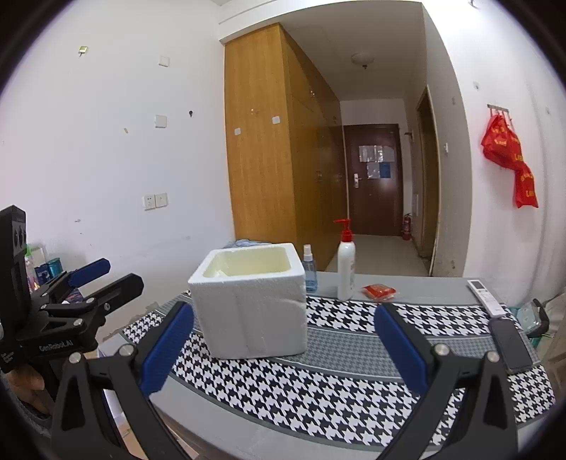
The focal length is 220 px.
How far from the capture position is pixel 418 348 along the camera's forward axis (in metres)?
0.066

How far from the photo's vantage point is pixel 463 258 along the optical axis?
3.574 ft

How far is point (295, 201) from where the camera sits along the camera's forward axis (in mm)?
1627

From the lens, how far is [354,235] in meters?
3.918

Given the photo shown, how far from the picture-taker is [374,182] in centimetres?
356.0

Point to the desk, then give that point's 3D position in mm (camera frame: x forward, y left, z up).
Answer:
(353, 385), at (265, -108, -222)

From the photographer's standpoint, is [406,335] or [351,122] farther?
[351,122]

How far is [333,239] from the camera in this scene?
9.476 ft

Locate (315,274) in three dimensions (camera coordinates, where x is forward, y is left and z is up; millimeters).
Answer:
(574, -85, -89)

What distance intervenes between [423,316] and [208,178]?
1.618m

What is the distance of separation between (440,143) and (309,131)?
50.39 inches

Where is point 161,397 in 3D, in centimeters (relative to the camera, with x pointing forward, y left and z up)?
(24.0, 19.6, -25.3)

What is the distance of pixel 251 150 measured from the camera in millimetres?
1628

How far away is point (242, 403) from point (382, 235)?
3948 mm

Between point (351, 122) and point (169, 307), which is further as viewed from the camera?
point (351, 122)

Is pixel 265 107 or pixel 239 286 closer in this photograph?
pixel 239 286

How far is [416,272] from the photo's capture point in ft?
7.116

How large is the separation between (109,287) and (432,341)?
1.584 ft
